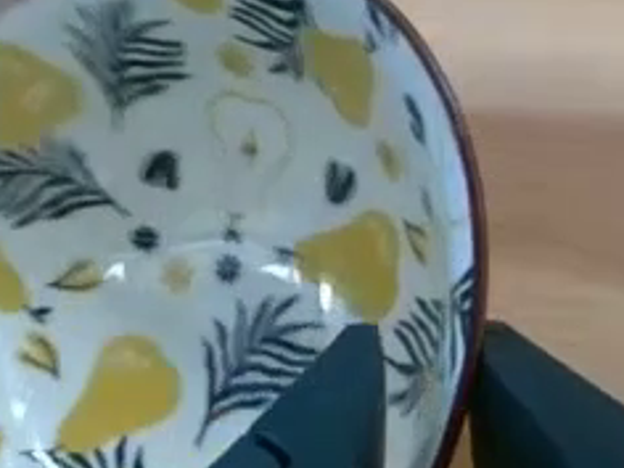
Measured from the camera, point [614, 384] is 0.142 m away.
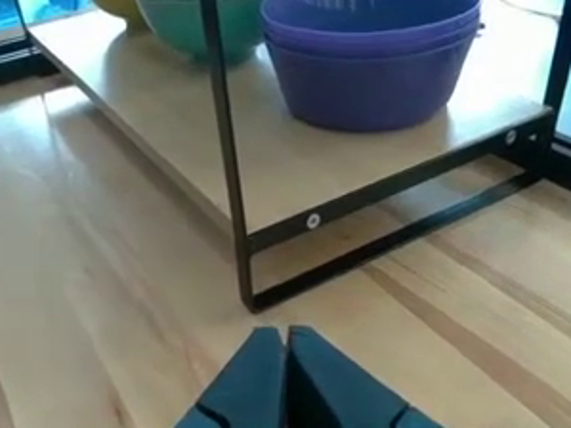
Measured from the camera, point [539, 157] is 0.372 m away.
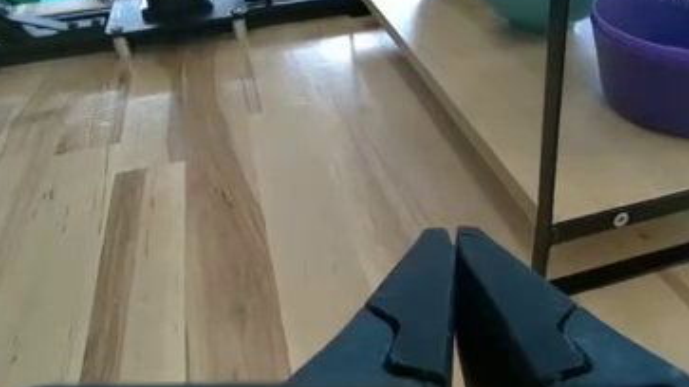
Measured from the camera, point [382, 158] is 0.394 m away.
